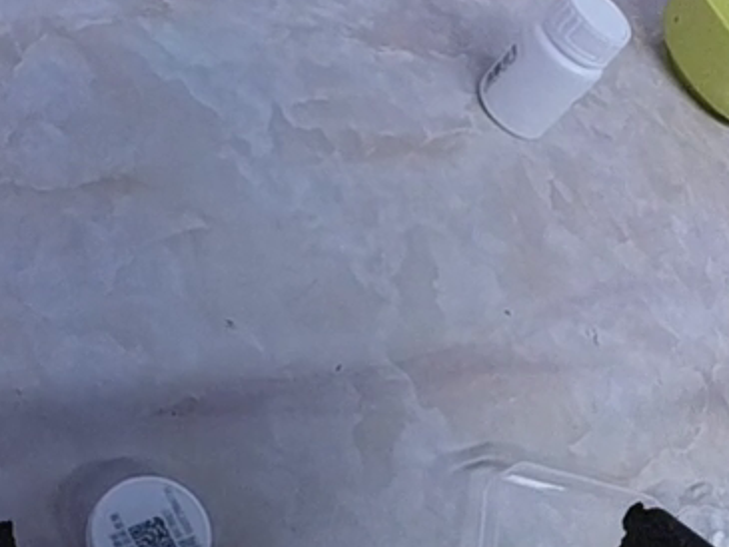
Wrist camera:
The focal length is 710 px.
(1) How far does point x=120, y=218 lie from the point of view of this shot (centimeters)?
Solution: 17.7 centimeters.
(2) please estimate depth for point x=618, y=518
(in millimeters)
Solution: 202 millimeters.
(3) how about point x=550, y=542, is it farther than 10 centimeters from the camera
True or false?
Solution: True.
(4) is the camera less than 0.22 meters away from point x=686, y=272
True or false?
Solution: False.
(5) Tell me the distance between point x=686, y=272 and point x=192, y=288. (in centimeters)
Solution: 20.4 centimeters.
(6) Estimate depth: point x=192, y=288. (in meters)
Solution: 0.177 meters.
